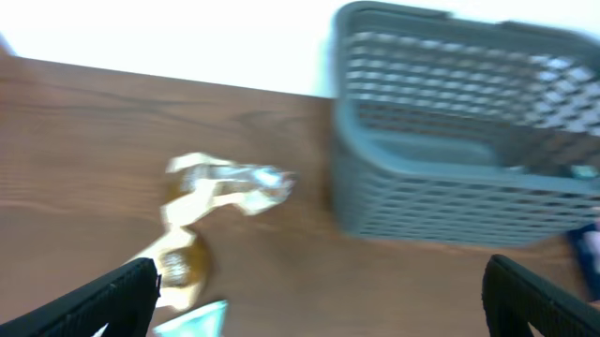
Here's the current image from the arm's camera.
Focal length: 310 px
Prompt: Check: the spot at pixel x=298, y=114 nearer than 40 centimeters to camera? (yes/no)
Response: No.

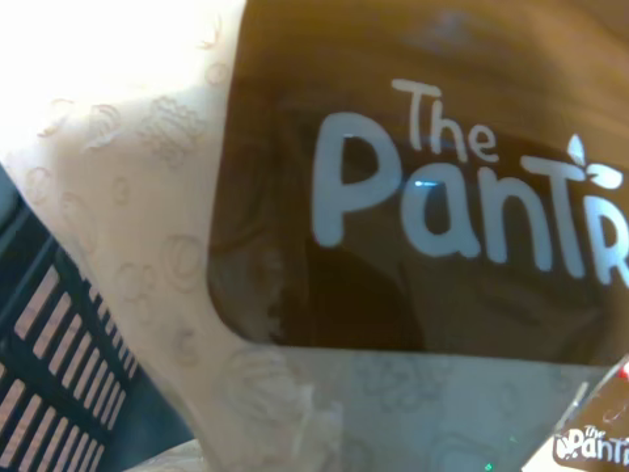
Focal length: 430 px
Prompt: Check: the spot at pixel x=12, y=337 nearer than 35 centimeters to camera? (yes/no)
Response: Yes.

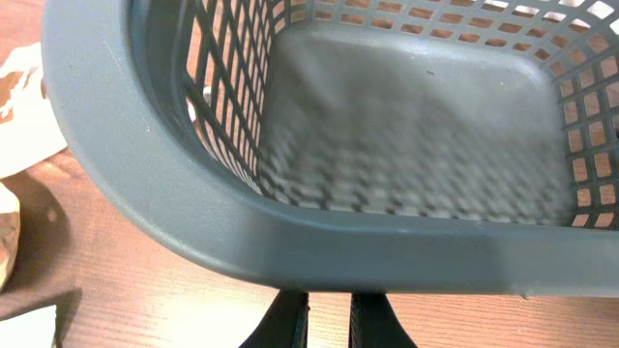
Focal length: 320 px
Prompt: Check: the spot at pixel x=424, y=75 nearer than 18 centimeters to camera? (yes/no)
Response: No.

